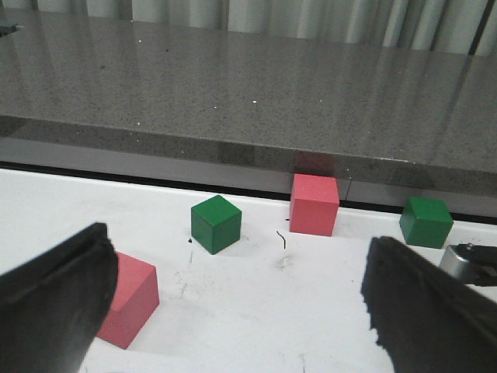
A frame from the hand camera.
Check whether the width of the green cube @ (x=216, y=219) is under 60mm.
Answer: Nope.
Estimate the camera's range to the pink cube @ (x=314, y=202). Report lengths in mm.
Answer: 504
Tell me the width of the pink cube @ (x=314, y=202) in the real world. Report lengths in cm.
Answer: 6
